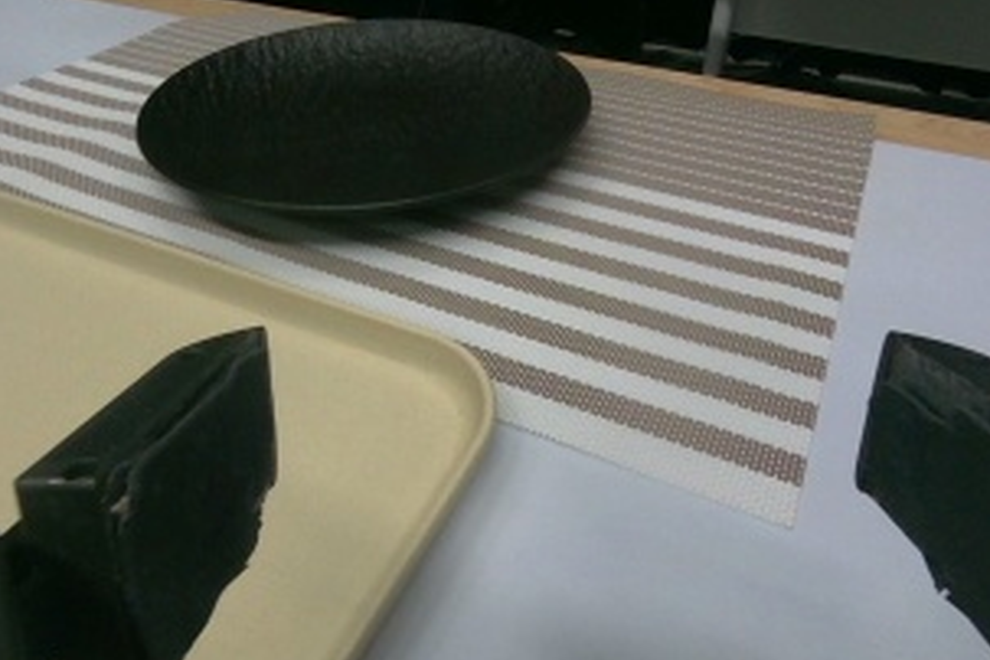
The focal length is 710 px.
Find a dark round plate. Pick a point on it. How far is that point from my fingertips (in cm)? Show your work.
Where the fingertips would meet: at (551, 370), depth ≈ 11.2 cm
Dark round plate: at (374, 112), depth ≈ 35.2 cm
Forward = object depth - fingertip depth = 35.2 - 11.2 = 24.0 cm
Right of the fingertips ≈ -6.9 cm
Down from the fingertips ≈ -11.4 cm
Distance = √(forward² + right² + down²) = √(24.0² + (-6.9)² + (-11.4)²) = 27.5 cm
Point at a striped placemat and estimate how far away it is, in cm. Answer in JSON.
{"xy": [632, 289], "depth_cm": 25.9}
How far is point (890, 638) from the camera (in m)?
0.161
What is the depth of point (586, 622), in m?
0.165
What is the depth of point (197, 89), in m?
0.350
